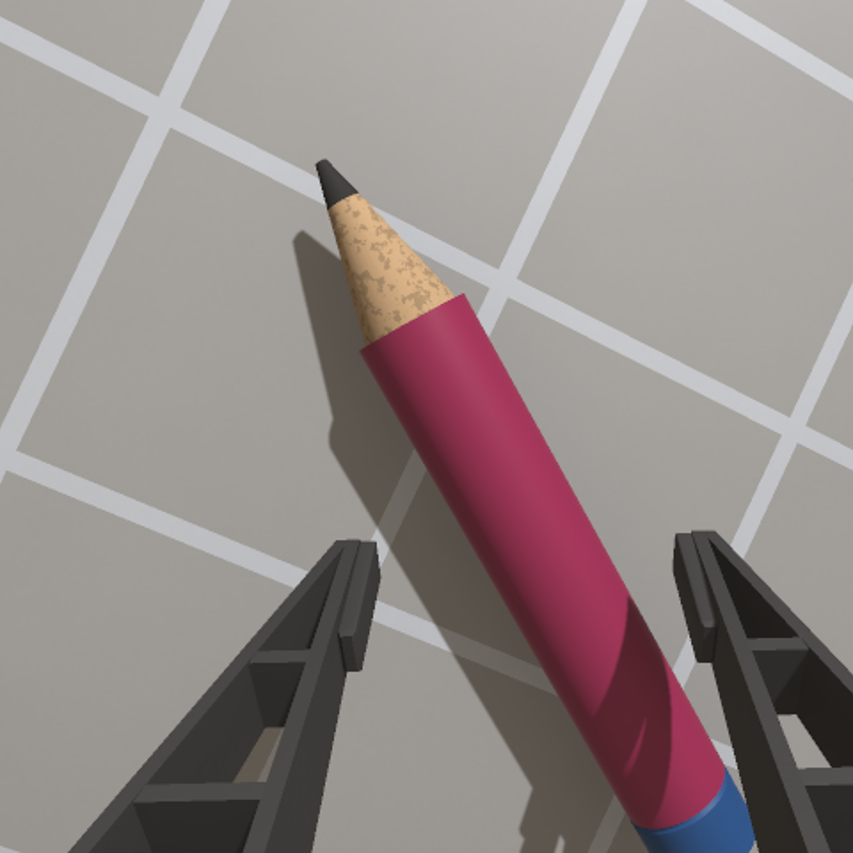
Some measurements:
Operator: What three-part shift, in the hand's frame, reaches the marker, in millimetres? Count right and up and forward as positive.
Robot: (1, 2, 1)
Operator: What's the along-axis gap between the gripper tips and the spot at (638, 258), in millimetres?
Robot: 38
Operator: Tell me if the tool tip is pointed at the spot at (597, 123) with no more than 40 millimeters of miss. True or false?
Robot: false
Operator: How far away from the viewer does the spot at (597, 123) sit, in millimetres?
Robot: 133
Operator: Does the spot at (638, 258) appear on the right-hand side relative to the gripper? True or false?
Robot: true
Operator: wrist view, how much up or down to line the jaws with the spot at (638, 258), in millimetres? Count up as positive.
Robot: 31
